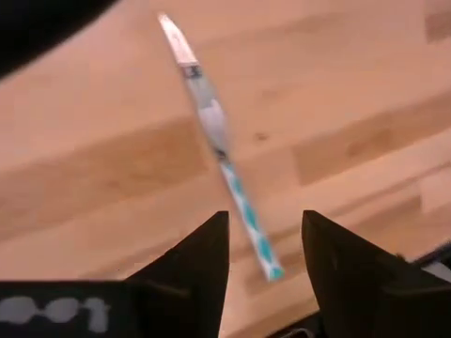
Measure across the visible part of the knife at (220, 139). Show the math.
Physical size ~ 23.2 cm
Endpoints: (174, 24), (277, 278)
Apparent size = sqrt((277 - 174)**2 + (278 - 24)**2) = 274 px
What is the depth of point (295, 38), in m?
0.24
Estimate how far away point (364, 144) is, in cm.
28.5
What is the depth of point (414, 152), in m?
0.31
